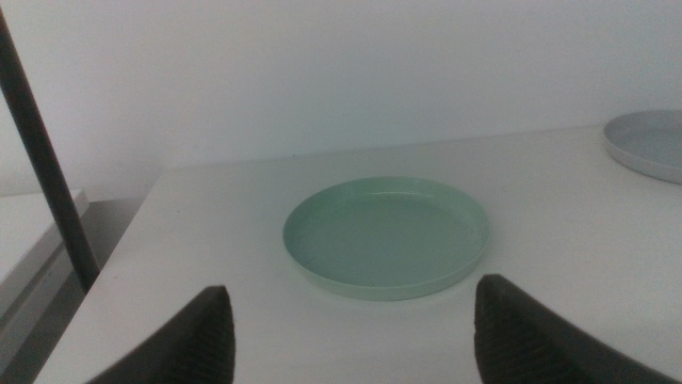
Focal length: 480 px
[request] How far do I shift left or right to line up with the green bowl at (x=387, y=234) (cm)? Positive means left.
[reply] -4.2
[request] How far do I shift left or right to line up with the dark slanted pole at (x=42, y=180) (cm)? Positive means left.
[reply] 25.4
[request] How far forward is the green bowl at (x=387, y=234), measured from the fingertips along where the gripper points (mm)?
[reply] 320
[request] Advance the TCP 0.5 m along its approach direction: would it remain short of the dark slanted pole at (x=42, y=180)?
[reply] No
